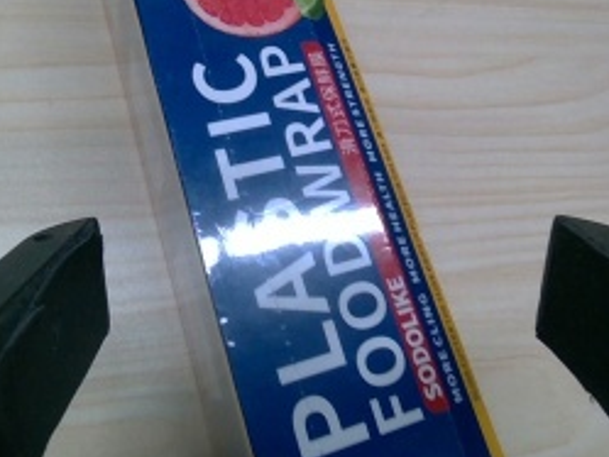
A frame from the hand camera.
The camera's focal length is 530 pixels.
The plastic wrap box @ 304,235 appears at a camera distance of 0.11 meters.
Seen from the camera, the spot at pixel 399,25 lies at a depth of 0.21 meters.
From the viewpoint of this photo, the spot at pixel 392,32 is 0.21 meters away.
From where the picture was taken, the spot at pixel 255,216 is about 0.11 meters away.
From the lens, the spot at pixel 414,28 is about 0.21 meters away.
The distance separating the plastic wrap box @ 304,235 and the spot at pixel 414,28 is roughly 0.14 meters.
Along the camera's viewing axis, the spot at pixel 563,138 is 0.22 meters out.
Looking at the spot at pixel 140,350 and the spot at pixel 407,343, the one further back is the spot at pixel 140,350.
